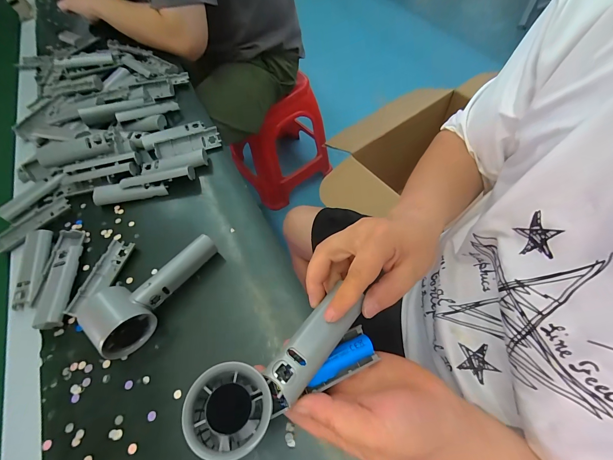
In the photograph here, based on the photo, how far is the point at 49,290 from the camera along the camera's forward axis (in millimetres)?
350

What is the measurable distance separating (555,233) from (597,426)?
0.445ft

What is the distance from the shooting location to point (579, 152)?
0.679ft

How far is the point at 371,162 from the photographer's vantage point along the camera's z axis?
93.3cm

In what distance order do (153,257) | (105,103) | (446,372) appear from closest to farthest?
(446,372)
(153,257)
(105,103)

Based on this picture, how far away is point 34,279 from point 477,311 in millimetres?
537

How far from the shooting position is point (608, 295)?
19.4cm

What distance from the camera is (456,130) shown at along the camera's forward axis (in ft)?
1.247

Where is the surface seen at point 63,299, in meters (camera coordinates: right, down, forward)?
(-0.292, 0.084, 0.339)

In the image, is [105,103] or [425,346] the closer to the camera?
[425,346]

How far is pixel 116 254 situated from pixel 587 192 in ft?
1.635

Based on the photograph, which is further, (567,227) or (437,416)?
(567,227)

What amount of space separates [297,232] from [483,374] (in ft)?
1.559

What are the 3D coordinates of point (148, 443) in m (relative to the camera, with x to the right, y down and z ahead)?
(-0.154, 0.207, 0.272)

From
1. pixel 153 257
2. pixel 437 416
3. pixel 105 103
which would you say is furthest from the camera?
pixel 105 103

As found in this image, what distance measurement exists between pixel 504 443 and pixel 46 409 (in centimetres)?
43.0

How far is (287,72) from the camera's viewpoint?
37.36 inches

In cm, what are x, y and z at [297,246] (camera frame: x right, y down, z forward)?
(-2.4, 4.2, 71.1)

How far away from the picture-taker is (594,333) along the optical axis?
19.5 cm

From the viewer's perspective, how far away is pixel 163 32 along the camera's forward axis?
2.118 feet

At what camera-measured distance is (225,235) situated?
1.299ft

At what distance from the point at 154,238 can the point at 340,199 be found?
0.683 meters
